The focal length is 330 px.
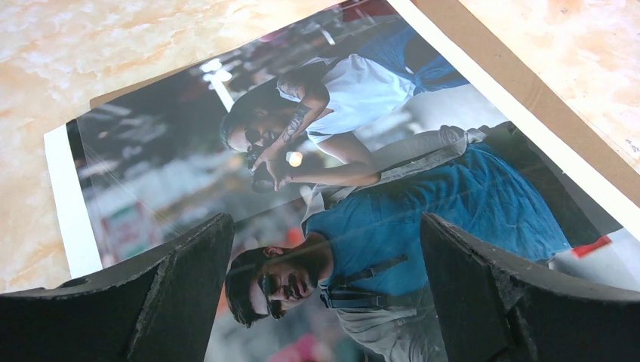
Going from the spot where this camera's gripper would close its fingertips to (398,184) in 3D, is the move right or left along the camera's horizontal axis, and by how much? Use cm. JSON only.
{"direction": "right", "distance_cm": 4.5}

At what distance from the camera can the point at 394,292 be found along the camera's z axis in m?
0.17

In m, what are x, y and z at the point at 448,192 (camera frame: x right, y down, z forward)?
(0.075, 0.007, 0.197)

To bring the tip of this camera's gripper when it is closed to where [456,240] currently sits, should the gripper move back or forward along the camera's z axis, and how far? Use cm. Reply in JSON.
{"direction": "back", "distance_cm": 4.0}

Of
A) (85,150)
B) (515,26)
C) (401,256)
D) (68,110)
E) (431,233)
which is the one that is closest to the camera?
(431,233)

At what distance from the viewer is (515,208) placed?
0.19 metres

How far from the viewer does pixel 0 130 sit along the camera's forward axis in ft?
0.78

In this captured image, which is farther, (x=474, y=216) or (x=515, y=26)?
(x=515, y=26)

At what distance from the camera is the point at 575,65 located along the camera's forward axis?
24.4 centimetres

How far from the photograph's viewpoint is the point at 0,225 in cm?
20.2

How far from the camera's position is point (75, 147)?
0.734ft

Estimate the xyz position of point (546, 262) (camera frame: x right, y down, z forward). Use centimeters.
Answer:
(12.1, 4.5, 17.6)

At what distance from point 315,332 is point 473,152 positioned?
0.14m

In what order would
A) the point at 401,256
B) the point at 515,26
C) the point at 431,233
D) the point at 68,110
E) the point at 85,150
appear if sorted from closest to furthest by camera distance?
the point at 431,233 → the point at 401,256 → the point at 85,150 → the point at 68,110 → the point at 515,26

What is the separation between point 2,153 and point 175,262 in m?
0.23

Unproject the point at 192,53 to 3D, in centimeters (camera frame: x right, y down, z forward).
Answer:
(-10.8, -10.4, 26.4)

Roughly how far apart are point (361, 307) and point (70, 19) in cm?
34.8

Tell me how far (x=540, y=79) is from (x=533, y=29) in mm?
57

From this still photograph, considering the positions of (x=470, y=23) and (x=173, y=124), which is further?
(x=470, y=23)

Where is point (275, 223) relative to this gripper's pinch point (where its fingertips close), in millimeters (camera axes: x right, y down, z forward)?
(-30, 6, 43)

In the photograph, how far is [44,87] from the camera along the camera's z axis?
0.25 m

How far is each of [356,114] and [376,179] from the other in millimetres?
52

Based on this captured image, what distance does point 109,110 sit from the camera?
0.774 feet

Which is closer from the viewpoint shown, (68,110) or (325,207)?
(325,207)

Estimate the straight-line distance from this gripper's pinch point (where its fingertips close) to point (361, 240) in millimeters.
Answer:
44

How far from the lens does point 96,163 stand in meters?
0.22

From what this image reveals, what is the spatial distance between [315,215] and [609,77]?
0.24 metres
